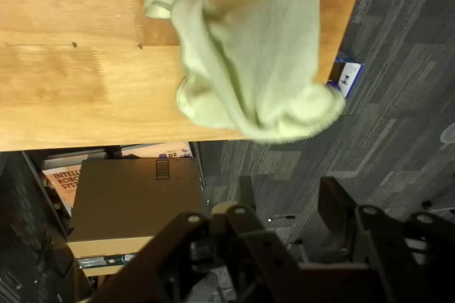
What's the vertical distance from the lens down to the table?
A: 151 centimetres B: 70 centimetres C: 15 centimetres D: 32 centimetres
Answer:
D
